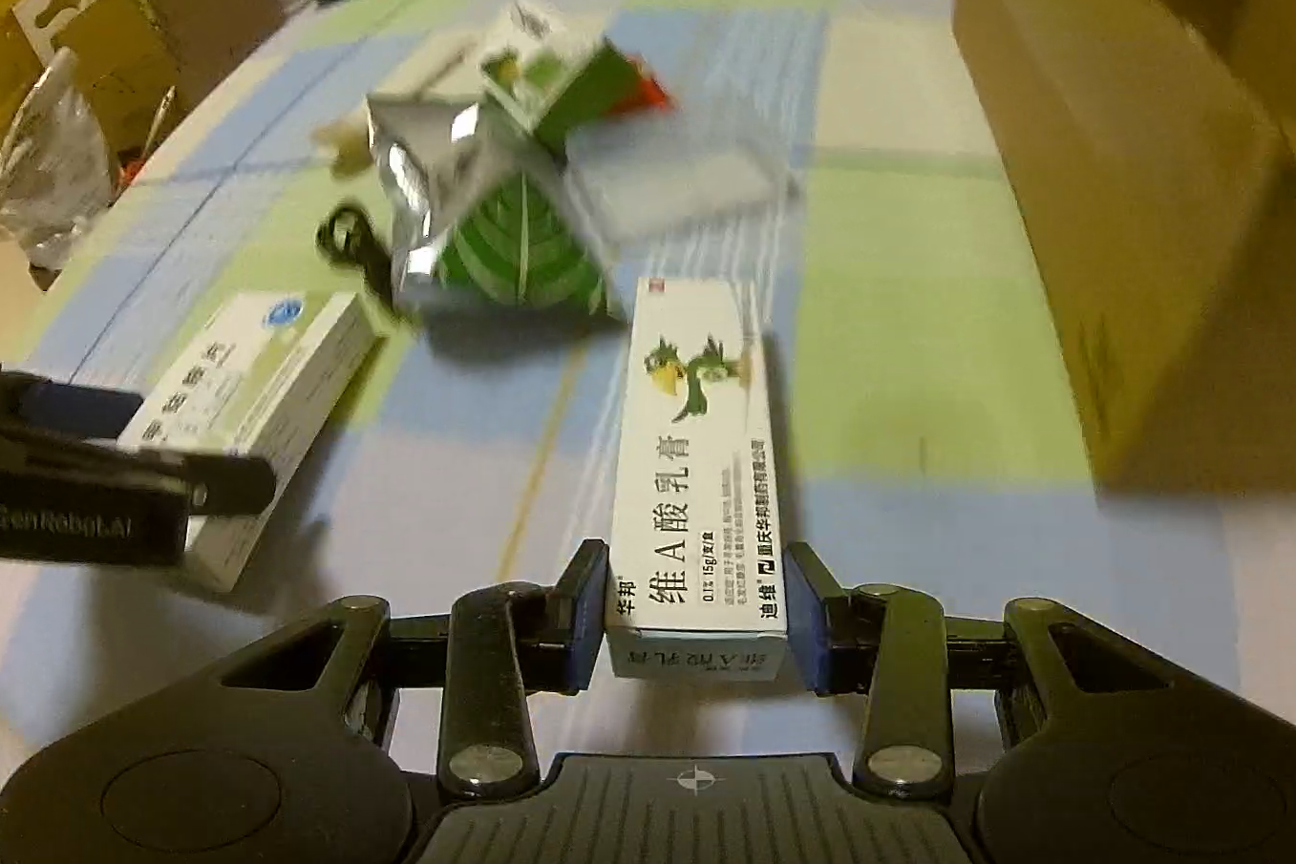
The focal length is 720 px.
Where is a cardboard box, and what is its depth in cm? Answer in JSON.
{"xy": [693, 591], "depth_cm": 13.0}
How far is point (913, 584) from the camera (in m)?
0.188
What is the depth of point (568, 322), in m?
0.264
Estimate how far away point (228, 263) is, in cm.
31.9
